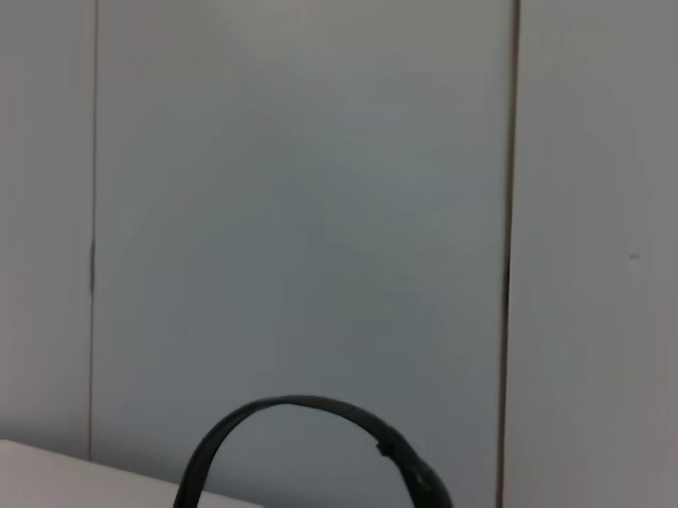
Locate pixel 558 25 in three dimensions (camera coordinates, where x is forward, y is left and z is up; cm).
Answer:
(42.9, -14.1, 15.2)

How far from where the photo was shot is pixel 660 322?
40.7cm

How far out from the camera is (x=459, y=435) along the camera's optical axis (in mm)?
470

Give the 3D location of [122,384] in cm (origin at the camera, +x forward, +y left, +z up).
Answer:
(61.4, 21.3, -12.3)

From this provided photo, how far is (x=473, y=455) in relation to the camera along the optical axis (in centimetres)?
46.6

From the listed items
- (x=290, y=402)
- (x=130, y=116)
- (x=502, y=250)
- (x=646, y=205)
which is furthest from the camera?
(x=130, y=116)

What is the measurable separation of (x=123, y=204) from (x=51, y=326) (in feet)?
0.501

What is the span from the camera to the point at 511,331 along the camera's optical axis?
0.449m

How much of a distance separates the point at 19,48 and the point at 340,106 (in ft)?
1.207

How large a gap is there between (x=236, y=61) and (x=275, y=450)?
33.0 cm

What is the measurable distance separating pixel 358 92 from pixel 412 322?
182 mm

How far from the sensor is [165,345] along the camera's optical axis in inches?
23.21

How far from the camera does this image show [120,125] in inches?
23.82

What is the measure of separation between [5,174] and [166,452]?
13.04 inches

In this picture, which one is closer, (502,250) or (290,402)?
(502,250)

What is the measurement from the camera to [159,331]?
0.593m

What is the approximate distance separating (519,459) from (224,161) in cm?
33.5

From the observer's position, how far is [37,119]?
25.43 inches

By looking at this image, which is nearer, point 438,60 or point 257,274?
point 438,60

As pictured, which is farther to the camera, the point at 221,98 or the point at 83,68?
the point at 83,68

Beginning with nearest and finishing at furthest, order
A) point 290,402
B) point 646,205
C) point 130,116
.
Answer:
point 646,205 → point 290,402 → point 130,116

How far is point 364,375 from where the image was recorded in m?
0.502

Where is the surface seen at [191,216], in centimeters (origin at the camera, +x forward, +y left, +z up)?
(57.3, 13.8, 3.5)
